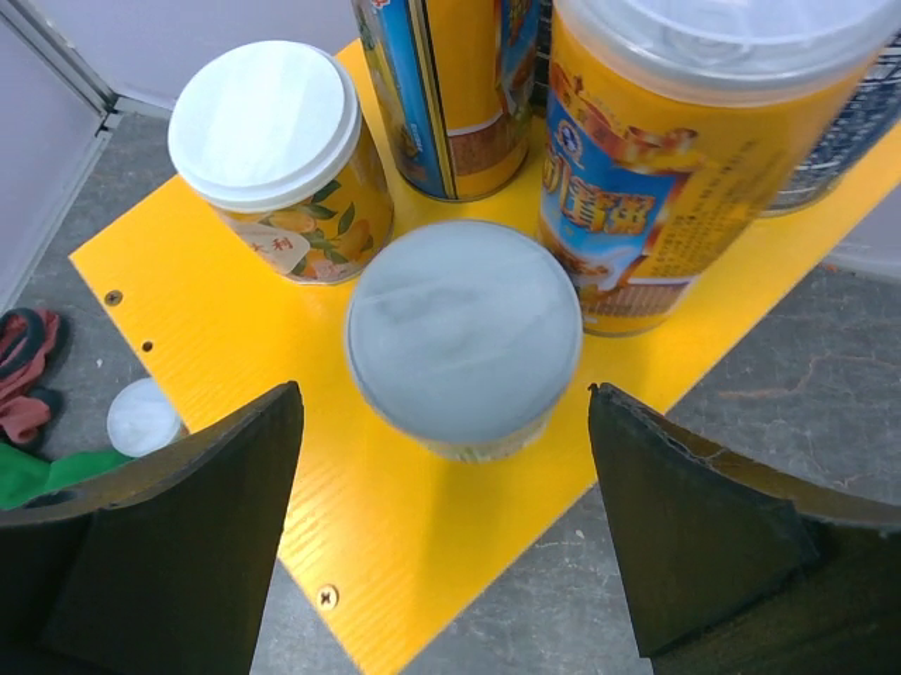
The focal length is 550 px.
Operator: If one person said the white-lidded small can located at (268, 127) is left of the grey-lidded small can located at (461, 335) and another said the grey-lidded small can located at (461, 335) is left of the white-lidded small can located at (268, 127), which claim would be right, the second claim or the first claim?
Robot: the first claim
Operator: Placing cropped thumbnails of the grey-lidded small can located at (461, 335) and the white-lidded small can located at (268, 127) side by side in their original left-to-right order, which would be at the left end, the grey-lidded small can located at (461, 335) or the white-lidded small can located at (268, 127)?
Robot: the white-lidded small can
